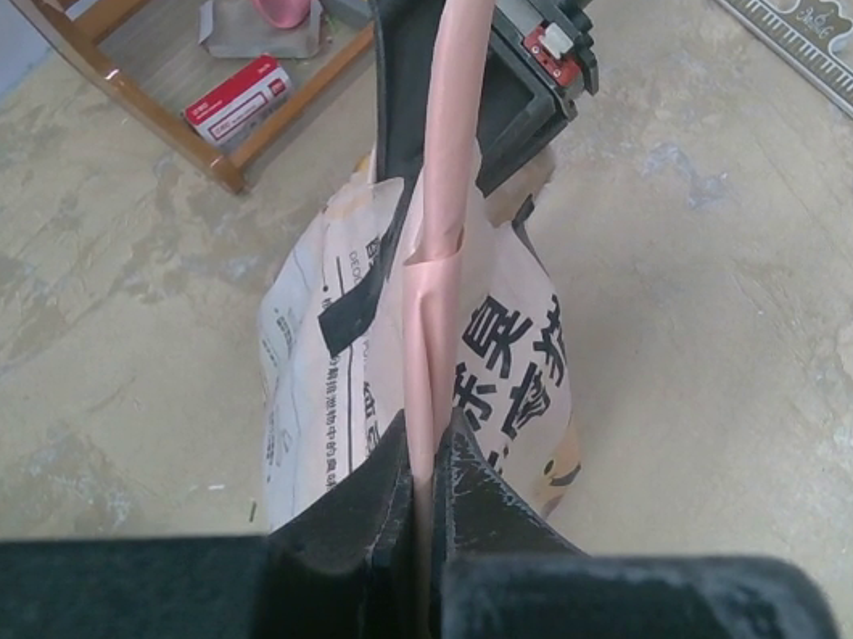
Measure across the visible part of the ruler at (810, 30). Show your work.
Real size ≈ 4.9 cm
Endpoints: (786, 59), (835, 2)
Size in pixels = √((835 - 786)² + (59 - 2)²) = 75 px
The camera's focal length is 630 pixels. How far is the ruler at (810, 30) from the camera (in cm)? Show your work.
Distance = focal length × real size / size in pixels = 630 × 4.9 / 75 = 41.2 cm
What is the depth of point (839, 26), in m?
0.42
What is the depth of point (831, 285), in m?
0.39
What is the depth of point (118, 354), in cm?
39.1
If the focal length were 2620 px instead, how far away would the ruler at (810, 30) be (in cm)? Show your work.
Distance = focal length × real size / size in pixels = 2620 × 4.9 / 75 = 171.2 cm
